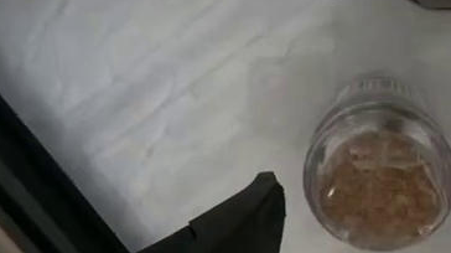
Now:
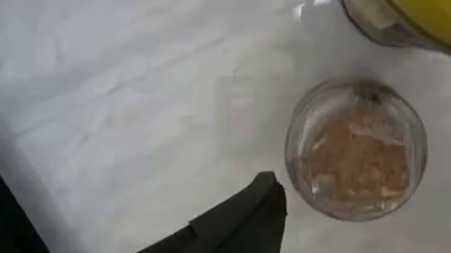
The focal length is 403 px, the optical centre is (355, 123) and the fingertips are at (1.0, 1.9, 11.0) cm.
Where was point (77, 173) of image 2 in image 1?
[148, 184]
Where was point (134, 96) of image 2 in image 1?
[188, 102]
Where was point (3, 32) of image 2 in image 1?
[61, 56]
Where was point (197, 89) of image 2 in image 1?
[245, 88]
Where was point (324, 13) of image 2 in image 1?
out of view
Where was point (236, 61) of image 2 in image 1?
[279, 53]
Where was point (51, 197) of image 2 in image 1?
[131, 210]
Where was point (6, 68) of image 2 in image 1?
[70, 90]
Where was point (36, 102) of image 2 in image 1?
[101, 119]
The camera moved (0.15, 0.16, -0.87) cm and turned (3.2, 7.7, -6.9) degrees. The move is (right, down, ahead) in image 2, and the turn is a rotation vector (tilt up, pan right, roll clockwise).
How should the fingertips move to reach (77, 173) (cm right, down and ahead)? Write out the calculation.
In image 1: (148, 184)
Lens distortion: small
Corrected for the turn = (148, 184) rotated by (-3.2, -7.7, 6.9) degrees = (64, 182)
Parallax in x = 64 − 77 = -13 px
Pixels from centre = 64 − 355 = -291 px
Depth = (focal length × move right − pixels from centre × move ahead) / parallax = (403 × 0.15 − (-291) × (-0.87)) / (-13) = (60.45 − 253.17) / (-13) = -192.72 / (-13) = 14.8 cm
Right of the camera ≈ -10.4 cm
Down from the camera ≈ 1.8 cm
From the fingertips = (right, down, depth) − fingertips = (-10.4, 1.8, 14.8) − (1.0, 1.9, 11.0) = (-11.4, -0.1, 3.8) cm
Between the fingers? no
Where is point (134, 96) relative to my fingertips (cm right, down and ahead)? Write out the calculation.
In image 1: (188, 102)
Lens distortion: small, but the shift is too small to rely on once the turn is undone
Depth by eye ≈ 14.6 cm
Right of the camera = (x − centre x) × depth / focal length = (134 − 355) × 14.6 / 403 = -8.0 cm
Down from the camera = (y − centre y) × depth / focal length = (96 − 123) × 14.6 / 403 = -1.0 cm
From the fingertips = (right, down, depth) − fingertips = (-8.0, -1.0, 14.6) − (1.0, 1.9, 11.0) = (-9.0, -2.9, 3.6) cm
Between the fingers? no
